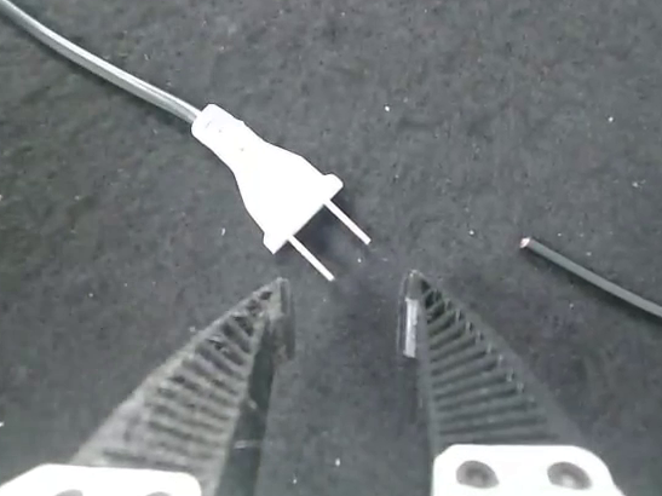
Q: The spot at <239, 416> and the spot at <213, 450>: distance? I need it in inches. Number only.
A: 0.3
Q: Distance from the spot at <21, 495> to the spot at <357, 161>? I need it in inches. Number only.
A: 4.0
Q: Give the depth of the spot at <357, 161> relative to the camera. I need it in inches. Number only.
A: 5.7
